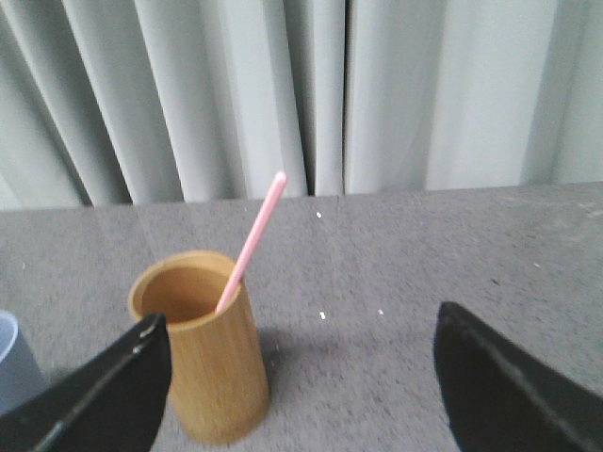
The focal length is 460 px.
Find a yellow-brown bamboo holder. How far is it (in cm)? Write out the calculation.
Pixel: (219, 390)
Endpoints: (168, 257), (247, 432)
Apparent span = √((247 − 168)² + (432 − 257)²) = 192 px
Real span ≈ 15.0 cm
Distance = focal length × real span ÷ apparent span = 460 × 15.0 ÷ 192 = 35.9 cm
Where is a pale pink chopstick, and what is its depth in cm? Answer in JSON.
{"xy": [279, 183], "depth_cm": 27.3}
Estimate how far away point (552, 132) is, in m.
0.62
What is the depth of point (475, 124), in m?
0.61
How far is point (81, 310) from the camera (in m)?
0.52
